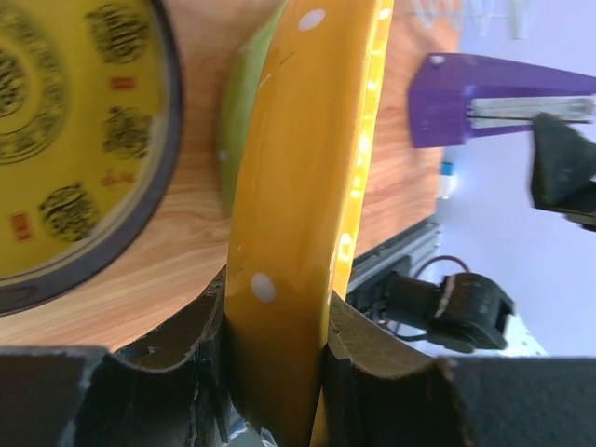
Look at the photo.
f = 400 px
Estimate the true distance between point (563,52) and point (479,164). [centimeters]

21.1 cm

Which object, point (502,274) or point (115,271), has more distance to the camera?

point (502,274)

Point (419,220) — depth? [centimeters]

66.1 cm

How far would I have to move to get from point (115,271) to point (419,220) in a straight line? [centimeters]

54.9 cm

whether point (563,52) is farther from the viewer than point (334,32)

yes

